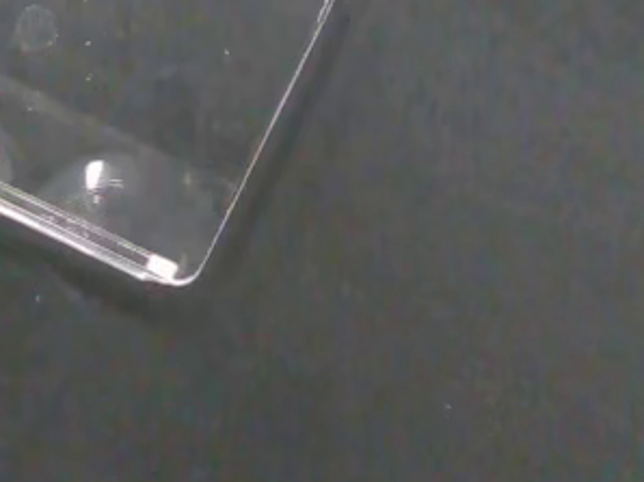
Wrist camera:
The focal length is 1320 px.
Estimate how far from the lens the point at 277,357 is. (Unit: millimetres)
308 millimeters
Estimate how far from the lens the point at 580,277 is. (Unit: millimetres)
325 millimeters
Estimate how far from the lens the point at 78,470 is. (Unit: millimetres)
294 millimeters
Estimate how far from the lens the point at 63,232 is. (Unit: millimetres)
307 millimeters
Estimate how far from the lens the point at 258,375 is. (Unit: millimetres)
306 millimeters
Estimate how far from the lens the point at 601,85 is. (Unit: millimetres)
339 millimeters
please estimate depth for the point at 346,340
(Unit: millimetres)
312 millimeters
